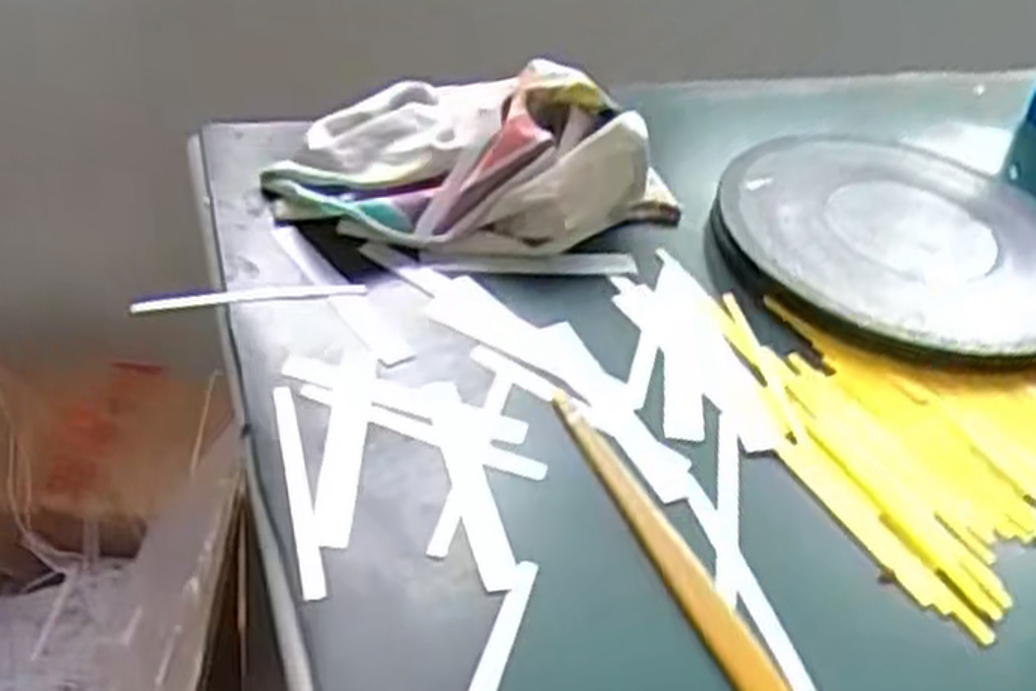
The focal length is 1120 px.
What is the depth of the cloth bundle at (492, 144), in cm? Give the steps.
Endpoints: (264, 195), (648, 128)
True span ~ 20.2 cm
Span in pixels = sqrt((648 - 264)**2 + (195 - 128)**2) = 390 px
Distance = focal length * true span / span in pixels = 1120 * 20.2 / 390 = 58.0 cm
